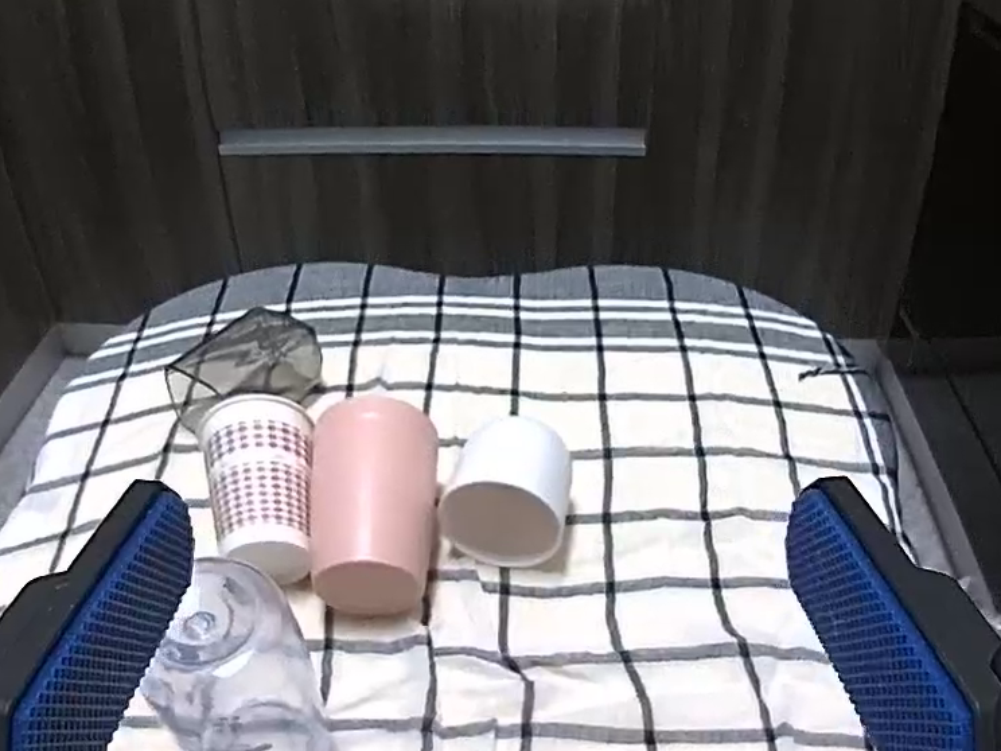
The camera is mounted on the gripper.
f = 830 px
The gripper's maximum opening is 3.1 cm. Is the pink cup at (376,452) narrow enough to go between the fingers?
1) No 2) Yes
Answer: 1
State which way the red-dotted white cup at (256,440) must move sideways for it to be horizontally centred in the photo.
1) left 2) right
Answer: 2
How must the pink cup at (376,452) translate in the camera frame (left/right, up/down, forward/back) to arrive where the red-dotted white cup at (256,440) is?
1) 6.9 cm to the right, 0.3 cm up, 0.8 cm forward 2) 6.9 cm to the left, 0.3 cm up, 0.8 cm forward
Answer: 2
